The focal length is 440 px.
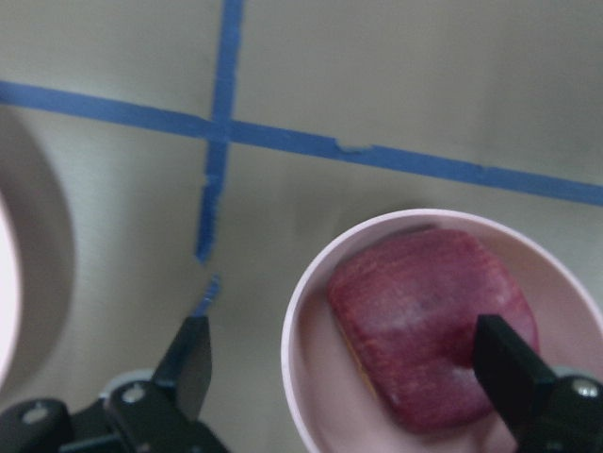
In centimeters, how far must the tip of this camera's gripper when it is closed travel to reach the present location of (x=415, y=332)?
2.8

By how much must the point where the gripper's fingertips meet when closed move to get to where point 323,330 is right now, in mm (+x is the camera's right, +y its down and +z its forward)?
(-5, 7, 33)

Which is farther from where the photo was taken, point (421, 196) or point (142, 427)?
point (421, 196)

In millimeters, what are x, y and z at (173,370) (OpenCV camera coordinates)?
(-34, 37, 111)

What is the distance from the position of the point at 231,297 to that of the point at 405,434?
0.10m

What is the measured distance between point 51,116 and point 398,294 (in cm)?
16.8

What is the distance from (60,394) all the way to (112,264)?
0.07 m

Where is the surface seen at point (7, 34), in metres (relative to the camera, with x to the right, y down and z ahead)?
(-0.130, -0.082, 0.188)

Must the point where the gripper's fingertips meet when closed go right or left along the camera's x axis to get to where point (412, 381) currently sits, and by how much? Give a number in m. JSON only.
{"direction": "right", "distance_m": 0.027}

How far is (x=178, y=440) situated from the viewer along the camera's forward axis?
7.6 cm

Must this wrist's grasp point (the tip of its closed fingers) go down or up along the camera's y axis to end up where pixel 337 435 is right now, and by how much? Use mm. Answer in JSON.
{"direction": "down", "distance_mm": 52}

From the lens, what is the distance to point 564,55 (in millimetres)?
201

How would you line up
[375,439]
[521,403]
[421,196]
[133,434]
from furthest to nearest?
[421,196] > [375,439] > [521,403] > [133,434]

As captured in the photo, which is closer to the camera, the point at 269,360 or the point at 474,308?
the point at 474,308

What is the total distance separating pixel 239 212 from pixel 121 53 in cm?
8.6

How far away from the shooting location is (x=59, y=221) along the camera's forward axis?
203 millimetres

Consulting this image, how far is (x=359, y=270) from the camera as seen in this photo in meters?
0.17

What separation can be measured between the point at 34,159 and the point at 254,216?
0.10 meters

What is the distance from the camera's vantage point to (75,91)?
194mm

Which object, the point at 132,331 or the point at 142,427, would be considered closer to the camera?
the point at 142,427

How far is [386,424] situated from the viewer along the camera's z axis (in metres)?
0.19

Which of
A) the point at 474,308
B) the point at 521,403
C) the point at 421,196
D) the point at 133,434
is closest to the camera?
the point at 133,434

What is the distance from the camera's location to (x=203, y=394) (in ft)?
0.45

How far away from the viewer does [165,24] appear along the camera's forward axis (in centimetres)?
19.1

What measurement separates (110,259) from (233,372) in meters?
0.08

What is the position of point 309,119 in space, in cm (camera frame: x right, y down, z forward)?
(0.0, -4.8, 20.1)

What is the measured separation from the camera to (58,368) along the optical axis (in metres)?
0.21
